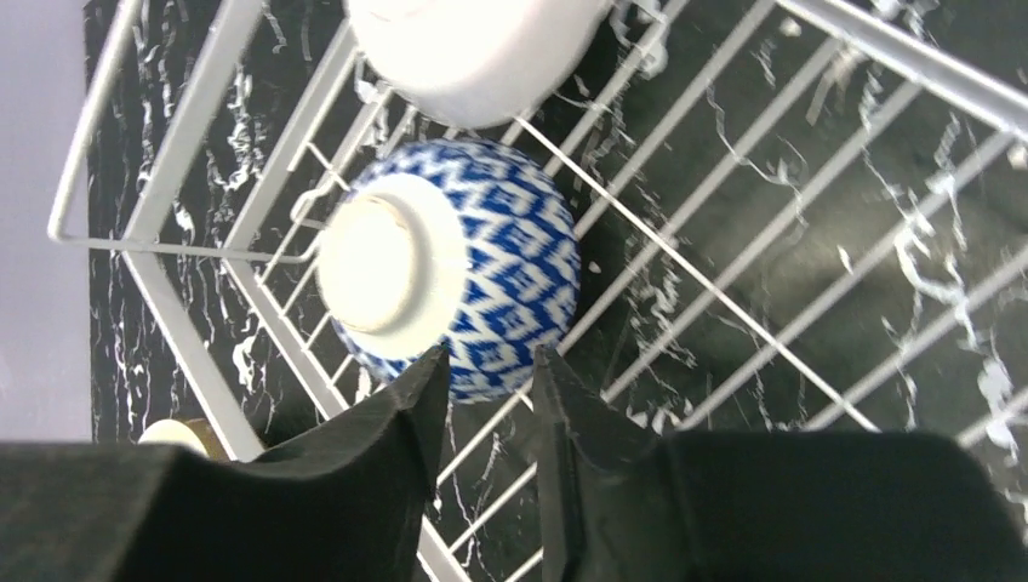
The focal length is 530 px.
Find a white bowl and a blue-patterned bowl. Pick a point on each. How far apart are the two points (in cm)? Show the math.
White bowl: at (477, 57), depth: about 19.1 cm
Blue-patterned bowl: at (447, 247), depth: about 17.9 cm
Gap in the image plane: about 7.1 cm
Depth gap = 19.1 - 17.9 = 1.2 cm
Total distance = sqrt(gap in the image plane^2 + depth gap^2) = sqrt(7.1^2 + 1.2^2) = 7.2 cm
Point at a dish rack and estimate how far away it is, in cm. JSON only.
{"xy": [866, 36], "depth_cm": 19.5}
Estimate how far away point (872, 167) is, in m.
0.20
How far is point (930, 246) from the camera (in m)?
0.19
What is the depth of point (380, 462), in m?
0.07
